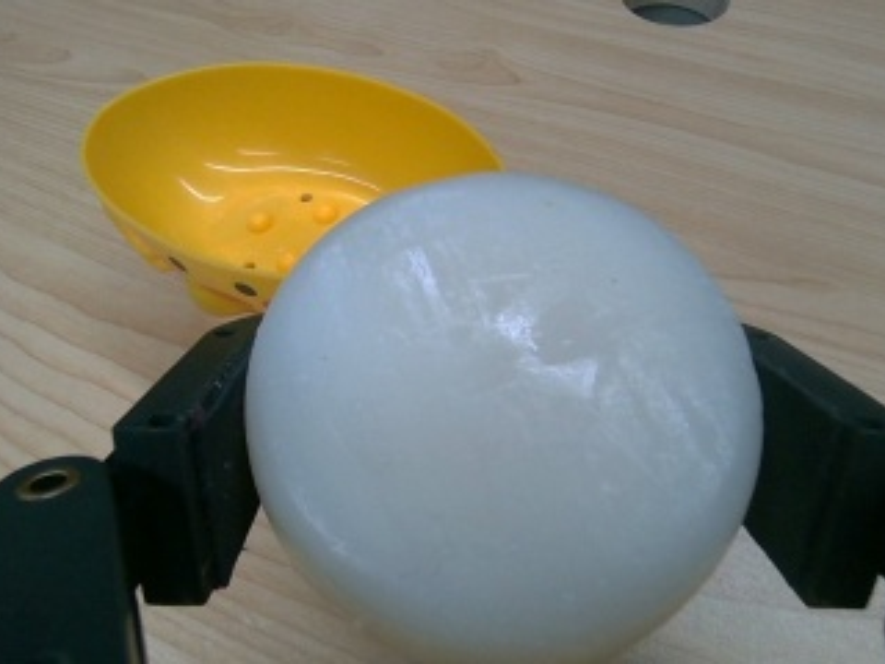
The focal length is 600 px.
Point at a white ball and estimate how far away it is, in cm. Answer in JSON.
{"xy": [504, 394], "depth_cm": 7.1}
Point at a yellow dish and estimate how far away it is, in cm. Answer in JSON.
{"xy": [241, 153], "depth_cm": 19.6}
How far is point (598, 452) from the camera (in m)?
0.07
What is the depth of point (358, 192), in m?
0.20
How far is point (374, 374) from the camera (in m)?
0.07
